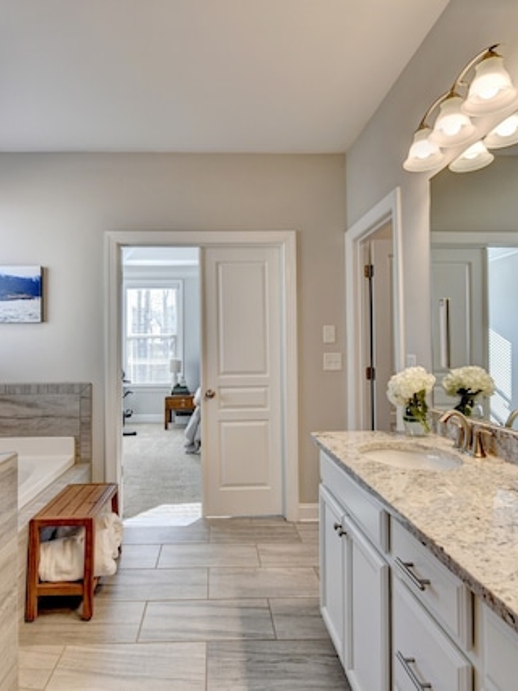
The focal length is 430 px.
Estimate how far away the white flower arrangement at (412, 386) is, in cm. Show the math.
Opposite edges: (387, 396), (435, 376)
Physical size ≈ 21.8 cm
Apparent size = √((435 − 387)² + (396 − 376)²) = 52 px
Distance = focal length × physical size / apparent size = 430 × 21.8 / 52 = 180.3 cm
